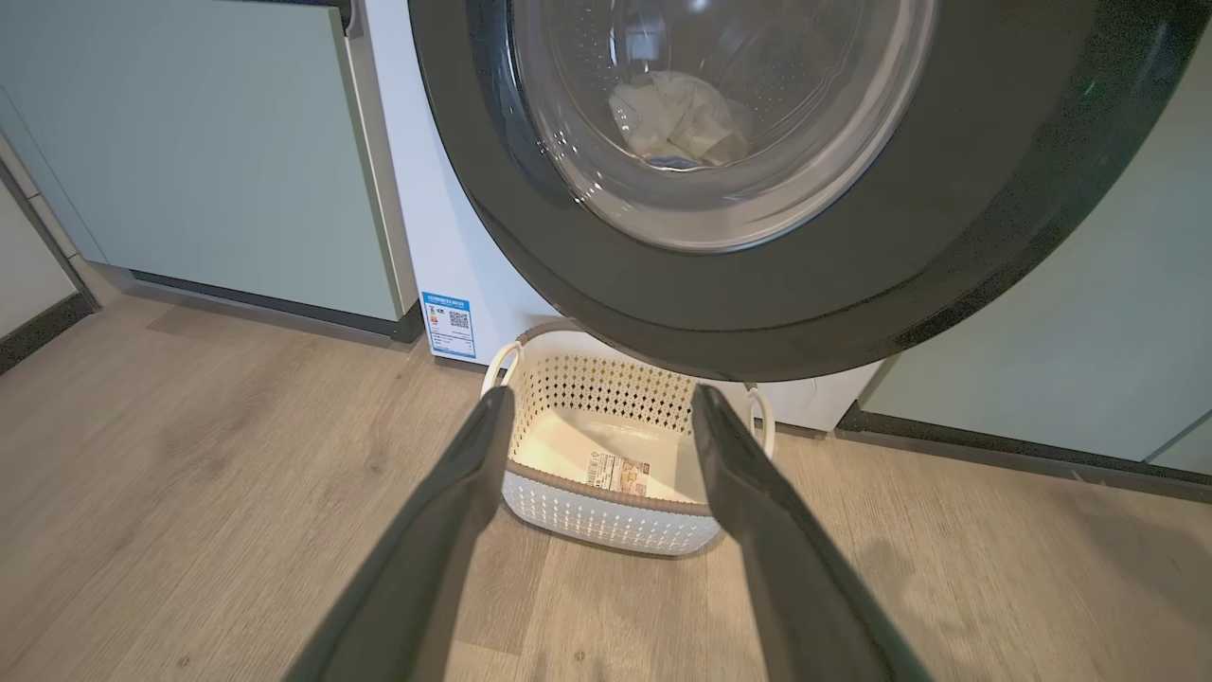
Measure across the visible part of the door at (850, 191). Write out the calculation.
Physical size ≈ 44.5 cm
Edge pixels: (463, 191), (1107, 191)
Size in the image = 1107 - 463 = 644 px
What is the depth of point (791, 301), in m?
0.314
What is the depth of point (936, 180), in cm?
23.7
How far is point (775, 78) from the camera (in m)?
0.388
